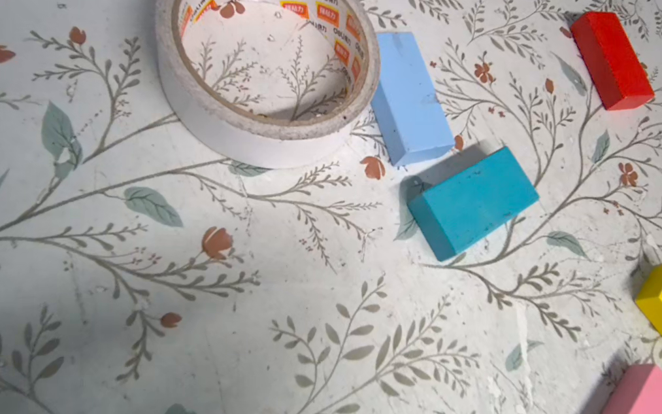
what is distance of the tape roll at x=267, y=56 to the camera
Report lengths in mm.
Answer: approximately 207 millimetres
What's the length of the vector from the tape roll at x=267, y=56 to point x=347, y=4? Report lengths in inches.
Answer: approximately 1.7 inches
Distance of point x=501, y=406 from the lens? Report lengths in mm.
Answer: approximately 184 millimetres
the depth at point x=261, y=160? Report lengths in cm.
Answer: approximately 18.0 centimetres
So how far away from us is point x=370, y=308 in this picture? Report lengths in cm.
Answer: approximately 18.1 centimetres
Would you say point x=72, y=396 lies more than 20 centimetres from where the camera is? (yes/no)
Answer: no
